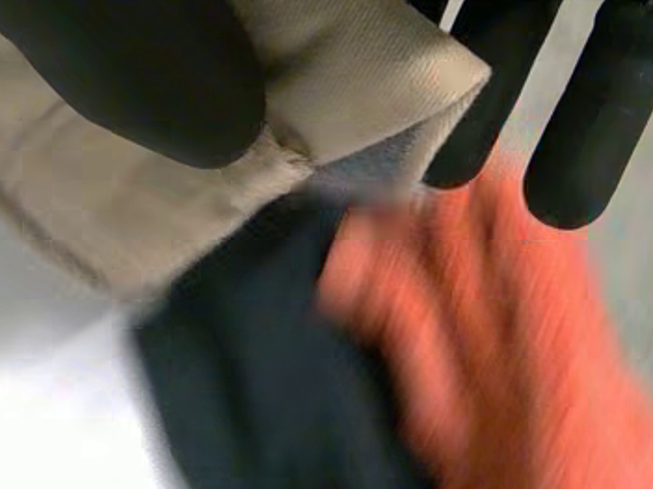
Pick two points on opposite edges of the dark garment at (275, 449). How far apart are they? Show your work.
Real span ≈ 7.3 cm
Edge pixels: (187, 478), (396, 410)
Span in pixels = √((396 - 187)² + (478 - 410)²) = 220 px
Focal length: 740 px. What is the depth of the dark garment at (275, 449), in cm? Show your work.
Depth = focal length × real span / span in pixels = 740 × 7.3 / 220 = 24.6 cm
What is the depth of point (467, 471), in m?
0.25
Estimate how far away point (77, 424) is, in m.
0.22
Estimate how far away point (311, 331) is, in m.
0.24
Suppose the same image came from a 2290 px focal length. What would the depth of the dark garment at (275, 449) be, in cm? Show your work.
Depth = focal length × real span / span in pixels = 2290 × 7.3 / 220 = 76.0 cm
